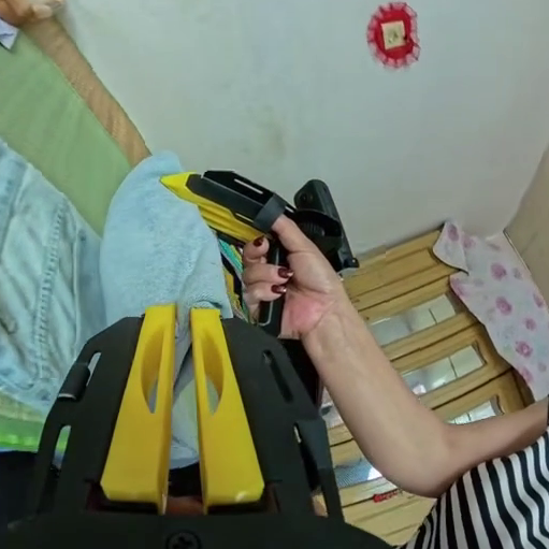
| the surface at (381, 169) z-depth | 1.6 m |
| the surface at (456, 273) distance from viewpoint | 2.1 m |
| farther from lens, the surface at (448, 309) or the surface at (152, 53) | The surface at (448, 309) |
| nearest to cam (the surface at (126, 490)|the surface at (425, 303)) | The surface at (126, 490) |
| the surface at (268, 121) z-depth | 1.2 m |
| straight-line distance the surface at (268, 121) to the surface at (152, 53) | 0.5 m |
